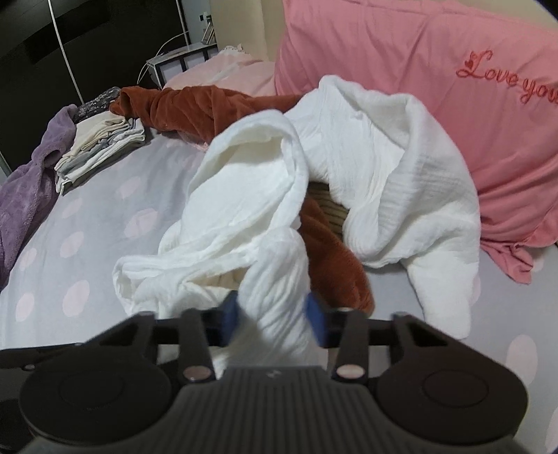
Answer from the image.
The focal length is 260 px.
point (187, 285) z-depth: 164mm
point (322, 138) depth: 348mm
camera-to-point (266, 116) distance: 200mm
